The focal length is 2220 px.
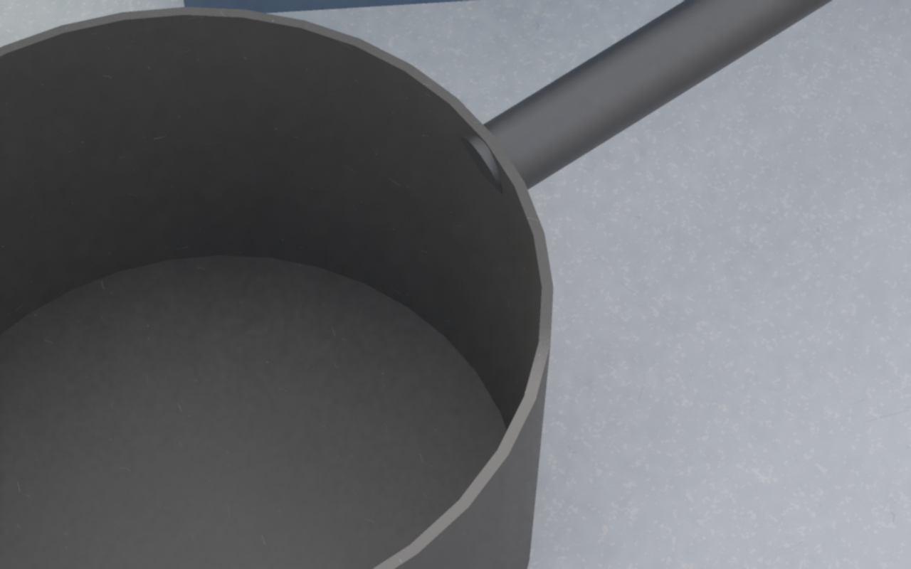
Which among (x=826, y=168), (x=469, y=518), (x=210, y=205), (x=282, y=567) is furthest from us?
(x=826, y=168)

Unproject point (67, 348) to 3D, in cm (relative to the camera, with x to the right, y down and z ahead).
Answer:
(-12.1, 2.0, 69.4)

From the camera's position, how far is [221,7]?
77.6cm

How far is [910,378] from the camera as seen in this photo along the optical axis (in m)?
0.690

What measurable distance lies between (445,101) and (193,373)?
137 mm

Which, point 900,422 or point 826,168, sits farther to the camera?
point 826,168

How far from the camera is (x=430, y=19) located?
77.8 centimetres

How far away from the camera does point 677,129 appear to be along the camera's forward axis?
74.9 cm

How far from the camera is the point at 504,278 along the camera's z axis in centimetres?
62.6

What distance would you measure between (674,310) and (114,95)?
0.190 m

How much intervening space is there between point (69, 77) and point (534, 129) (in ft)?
0.453

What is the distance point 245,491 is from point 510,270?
112mm

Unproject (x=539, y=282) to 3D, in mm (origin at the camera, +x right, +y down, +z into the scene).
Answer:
(22, 0, 574)

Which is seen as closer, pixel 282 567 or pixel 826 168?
pixel 282 567

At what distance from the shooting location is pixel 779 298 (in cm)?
70.8

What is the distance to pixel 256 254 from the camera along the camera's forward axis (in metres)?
0.713

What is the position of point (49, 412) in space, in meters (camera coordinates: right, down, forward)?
(-0.125, 0.039, 0.680)

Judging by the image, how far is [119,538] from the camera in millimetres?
654

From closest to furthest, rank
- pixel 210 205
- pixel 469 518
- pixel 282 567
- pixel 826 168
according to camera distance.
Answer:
1. pixel 469 518
2. pixel 282 567
3. pixel 210 205
4. pixel 826 168

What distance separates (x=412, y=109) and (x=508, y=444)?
0.122 metres

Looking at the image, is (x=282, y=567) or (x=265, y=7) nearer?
(x=282, y=567)

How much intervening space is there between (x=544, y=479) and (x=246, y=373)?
0.099m

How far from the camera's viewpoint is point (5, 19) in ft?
2.558
